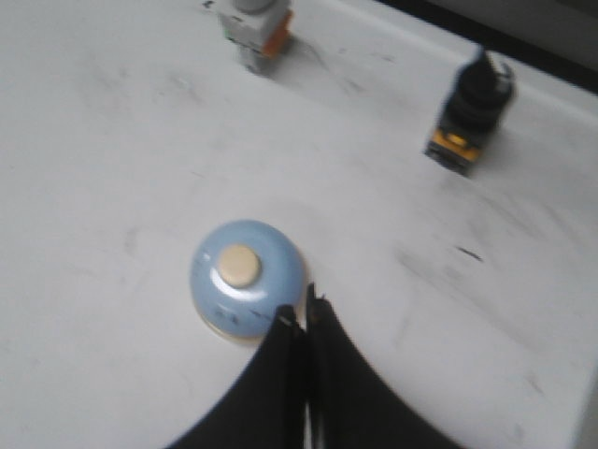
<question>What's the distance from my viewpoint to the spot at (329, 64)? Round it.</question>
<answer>12 in</answer>
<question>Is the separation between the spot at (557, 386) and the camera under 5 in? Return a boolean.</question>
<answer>False</answer>
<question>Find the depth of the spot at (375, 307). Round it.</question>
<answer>10 in</answer>
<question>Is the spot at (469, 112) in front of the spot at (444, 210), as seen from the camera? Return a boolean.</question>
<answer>True</answer>
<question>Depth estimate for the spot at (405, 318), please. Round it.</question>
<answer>10 in</answer>
